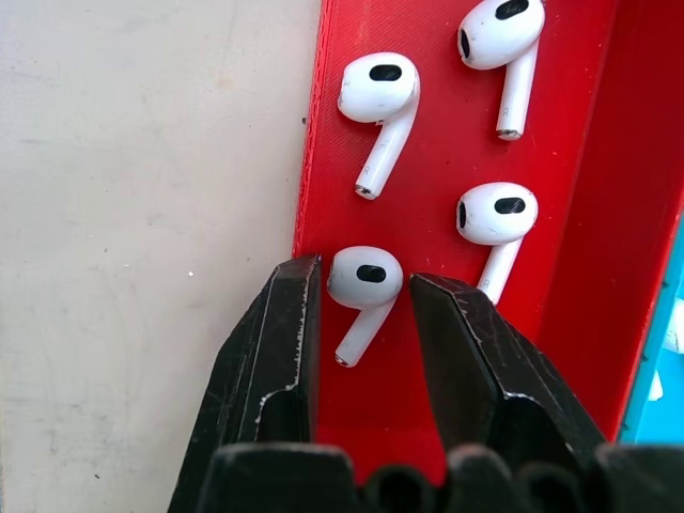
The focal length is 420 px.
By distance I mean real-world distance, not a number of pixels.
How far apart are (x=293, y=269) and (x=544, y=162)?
0.075 metres

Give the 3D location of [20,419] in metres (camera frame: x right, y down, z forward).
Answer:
(-0.086, 0.044, 0.114)

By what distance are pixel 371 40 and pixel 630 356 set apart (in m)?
0.095

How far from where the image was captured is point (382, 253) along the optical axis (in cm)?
10.2

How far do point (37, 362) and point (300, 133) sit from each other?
0.093 m

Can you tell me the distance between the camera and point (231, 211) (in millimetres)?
110

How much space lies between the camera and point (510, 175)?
0.111 metres

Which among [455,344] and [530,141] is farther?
[530,141]

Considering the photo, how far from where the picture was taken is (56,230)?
0.351ft

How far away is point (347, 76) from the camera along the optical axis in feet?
0.319

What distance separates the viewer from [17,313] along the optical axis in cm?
10.9

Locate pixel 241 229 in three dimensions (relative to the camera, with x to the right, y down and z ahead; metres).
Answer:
(-0.025, -0.007, 0.110)

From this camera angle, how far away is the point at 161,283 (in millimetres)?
112

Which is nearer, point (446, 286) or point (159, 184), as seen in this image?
point (446, 286)

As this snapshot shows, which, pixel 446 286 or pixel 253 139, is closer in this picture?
pixel 446 286

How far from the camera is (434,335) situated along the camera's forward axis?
0.273 ft

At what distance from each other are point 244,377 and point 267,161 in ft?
0.205

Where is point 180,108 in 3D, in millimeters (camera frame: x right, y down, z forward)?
(-39, -37, 105)

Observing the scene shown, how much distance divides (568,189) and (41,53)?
13.8cm

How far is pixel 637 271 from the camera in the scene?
95mm

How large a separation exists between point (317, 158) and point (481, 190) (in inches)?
1.63
